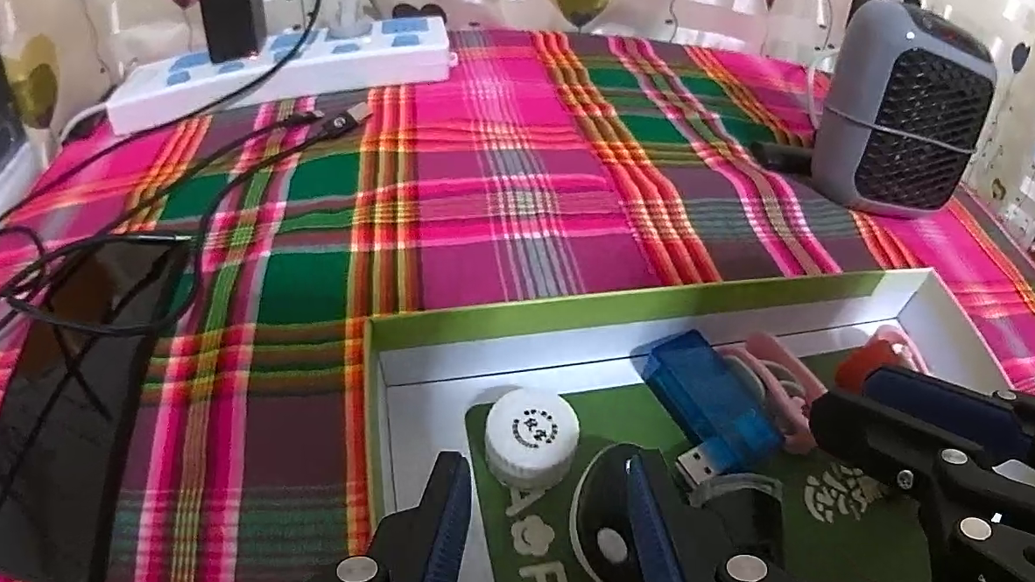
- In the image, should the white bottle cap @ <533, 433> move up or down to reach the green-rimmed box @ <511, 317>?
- Up.
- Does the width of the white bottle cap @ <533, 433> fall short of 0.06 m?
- Yes.
